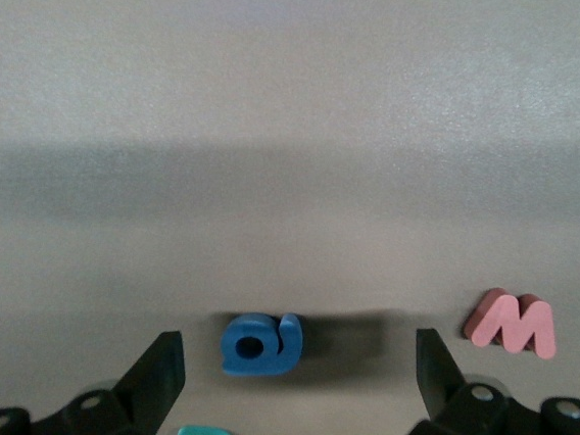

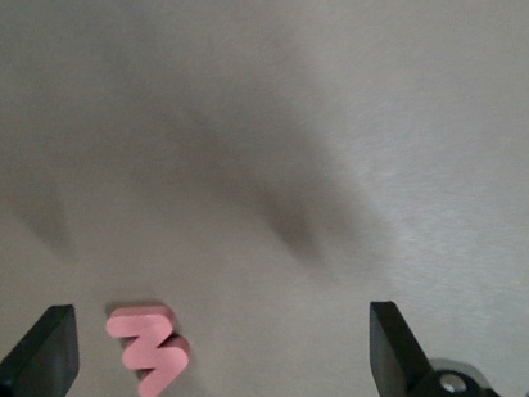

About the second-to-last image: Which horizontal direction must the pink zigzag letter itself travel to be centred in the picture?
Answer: Left.
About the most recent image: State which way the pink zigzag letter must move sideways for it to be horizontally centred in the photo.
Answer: Right.
